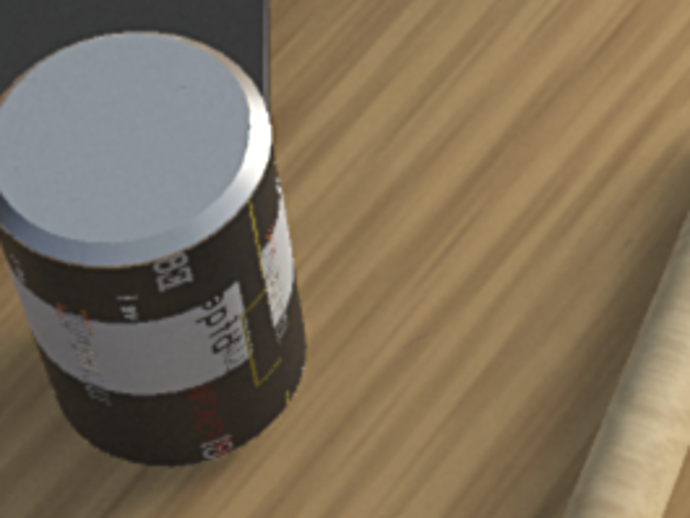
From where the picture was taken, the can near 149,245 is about 53.9 cm away.
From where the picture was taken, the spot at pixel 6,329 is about 65.9 cm away.
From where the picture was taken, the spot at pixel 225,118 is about 55.7 cm away.
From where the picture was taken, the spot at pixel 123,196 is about 54.6 cm away.
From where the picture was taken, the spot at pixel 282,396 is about 62.5 cm away.
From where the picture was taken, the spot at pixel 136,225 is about 54.1 cm away.
